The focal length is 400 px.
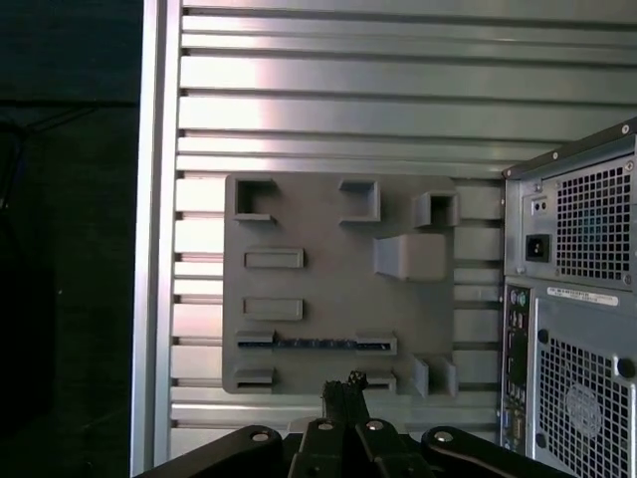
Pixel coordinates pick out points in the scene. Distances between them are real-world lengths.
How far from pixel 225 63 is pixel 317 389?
326 millimetres

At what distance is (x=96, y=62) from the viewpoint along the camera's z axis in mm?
1202

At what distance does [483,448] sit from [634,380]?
7.50 inches

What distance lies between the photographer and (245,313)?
36.0 cm

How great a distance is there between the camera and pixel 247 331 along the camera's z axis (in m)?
0.36

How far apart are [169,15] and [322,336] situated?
344 mm

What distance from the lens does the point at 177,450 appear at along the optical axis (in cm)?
37.3

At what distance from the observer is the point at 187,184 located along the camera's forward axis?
37.9cm

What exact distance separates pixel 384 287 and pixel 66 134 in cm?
122.9

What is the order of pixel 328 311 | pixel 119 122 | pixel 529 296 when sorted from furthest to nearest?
1. pixel 119 122
2. pixel 328 311
3. pixel 529 296

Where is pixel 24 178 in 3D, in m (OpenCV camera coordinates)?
(-0.896, -0.201, 1.193)

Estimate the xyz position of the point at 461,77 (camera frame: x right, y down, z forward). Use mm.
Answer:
(141, -164, 384)

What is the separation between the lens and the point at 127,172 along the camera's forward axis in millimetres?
1188

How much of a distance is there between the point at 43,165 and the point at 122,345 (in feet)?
1.97

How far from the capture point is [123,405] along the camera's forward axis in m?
1.16

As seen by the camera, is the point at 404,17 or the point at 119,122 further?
the point at 119,122

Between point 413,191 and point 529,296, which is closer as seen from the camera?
point 529,296

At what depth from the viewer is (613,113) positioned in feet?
1.27

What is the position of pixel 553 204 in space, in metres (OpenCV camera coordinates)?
(0.195, -0.033, 0.322)

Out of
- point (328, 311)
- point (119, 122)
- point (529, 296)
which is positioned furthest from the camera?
point (119, 122)

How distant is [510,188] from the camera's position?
37.4cm

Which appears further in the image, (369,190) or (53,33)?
(53,33)

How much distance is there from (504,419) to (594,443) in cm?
11.6
